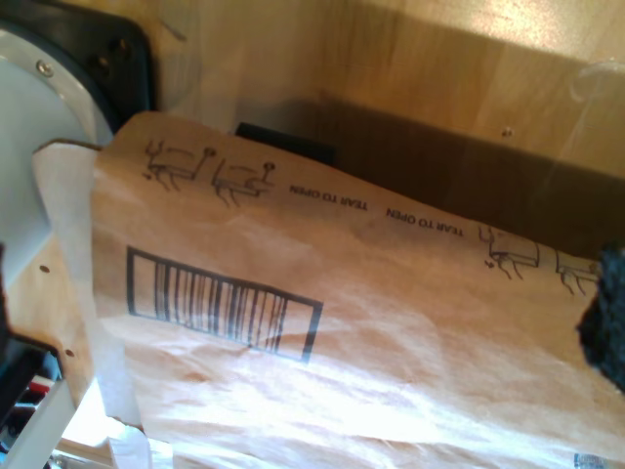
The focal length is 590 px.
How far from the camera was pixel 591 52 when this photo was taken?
0.233 meters

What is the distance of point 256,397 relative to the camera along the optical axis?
0.939ft

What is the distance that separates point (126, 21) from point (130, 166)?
0.339 feet

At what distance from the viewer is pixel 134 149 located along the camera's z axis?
206mm

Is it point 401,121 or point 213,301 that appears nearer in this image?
point 213,301

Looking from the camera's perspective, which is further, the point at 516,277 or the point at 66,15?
the point at 66,15

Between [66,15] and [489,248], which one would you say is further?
[66,15]

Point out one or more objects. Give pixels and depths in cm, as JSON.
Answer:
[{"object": "barcode-printed envelope", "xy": [293, 313], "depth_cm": 21.9}]

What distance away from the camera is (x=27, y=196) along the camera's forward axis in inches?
10.47

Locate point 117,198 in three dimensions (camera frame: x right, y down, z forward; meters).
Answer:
(-0.067, -0.014, 0.208)

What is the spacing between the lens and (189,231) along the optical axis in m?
0.208

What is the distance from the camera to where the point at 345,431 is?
0.961 feet

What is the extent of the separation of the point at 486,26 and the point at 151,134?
0.448 ft

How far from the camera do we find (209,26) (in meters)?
0.266

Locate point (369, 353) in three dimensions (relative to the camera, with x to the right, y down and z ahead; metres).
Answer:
(0.022, 0.043, 0.223)

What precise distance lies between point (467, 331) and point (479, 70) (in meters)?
0.111

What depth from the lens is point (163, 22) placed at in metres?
0.270

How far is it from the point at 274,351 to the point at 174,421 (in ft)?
0.474
